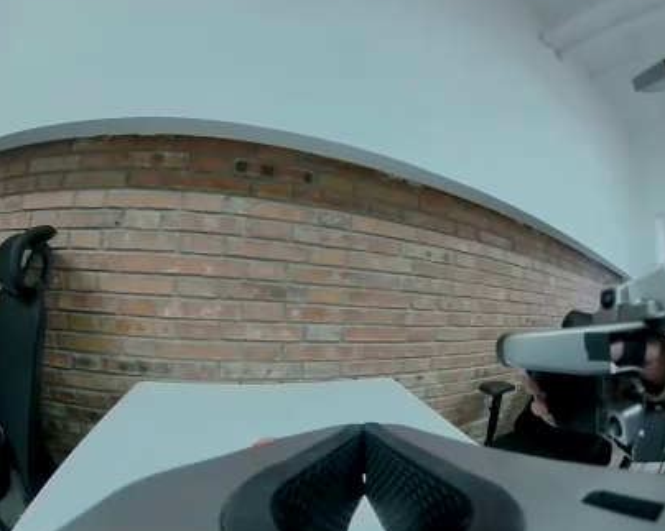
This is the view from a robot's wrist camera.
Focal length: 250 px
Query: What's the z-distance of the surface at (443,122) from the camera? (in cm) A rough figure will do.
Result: Roughly 74 centimetres.
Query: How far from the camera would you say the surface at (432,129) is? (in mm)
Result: Roughly 721 millimetres.
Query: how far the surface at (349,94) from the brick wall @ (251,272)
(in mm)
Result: Roughly 567 millimetres.
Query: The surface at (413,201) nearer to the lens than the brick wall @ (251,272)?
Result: No.
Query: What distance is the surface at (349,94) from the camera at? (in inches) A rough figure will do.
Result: Roughly 26 inches.
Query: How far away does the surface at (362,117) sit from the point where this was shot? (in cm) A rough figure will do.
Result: Roughly 66 centimetres.
